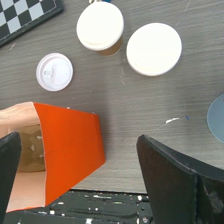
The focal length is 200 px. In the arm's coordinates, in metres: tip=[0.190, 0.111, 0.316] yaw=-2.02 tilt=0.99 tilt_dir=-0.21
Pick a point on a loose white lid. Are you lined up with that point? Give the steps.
Loose white lid: pixel (54, 71)
Spot straight below the gripper: (129, 133)
Error right in the image ≈ -0.177 m
Error up in the image ≈ 0.151 m
Image right, in the arm's axes = (cos(yaw), sin(yaw)) = (cos(-2.02), sin(-2.02)) = (-0.434, -0.901)
Image up, in the arm's axes = (-sin(yaw), cos(yaw)) = (0.901, -0.434)
Move = error right × image right + error up × image up = -0.177 × (-0.434, -0.901) + 0.151 × (0.901, -0.434) = (0.213, 0.094) m
Goal = tip + move = (0.190, 0.111) + (0.213, 0.094) = (0.403, 0.205) m
Distance to move = √(0.213² + 0.094²) = 0.233 m
Lined up (within 0.02 m)? 0.233 ≥ 0.02, so no
